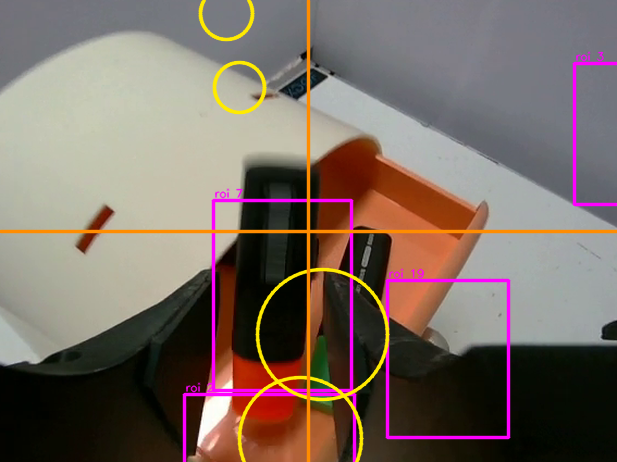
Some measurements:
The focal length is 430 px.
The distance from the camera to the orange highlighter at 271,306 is 5.8 inches.
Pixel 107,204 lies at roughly 7.1 inches from the camera.
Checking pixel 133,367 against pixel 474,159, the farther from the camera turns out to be pixel 474,159.
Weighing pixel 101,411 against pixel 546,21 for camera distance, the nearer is pixel 101,411.
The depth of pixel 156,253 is 6.6 inches.
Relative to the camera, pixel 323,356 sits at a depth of 8.0 inches.
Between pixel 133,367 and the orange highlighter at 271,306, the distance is 3.0 inches.
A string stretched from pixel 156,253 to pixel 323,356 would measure 3.6 inches.
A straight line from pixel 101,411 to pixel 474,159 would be 22.2 inches long.
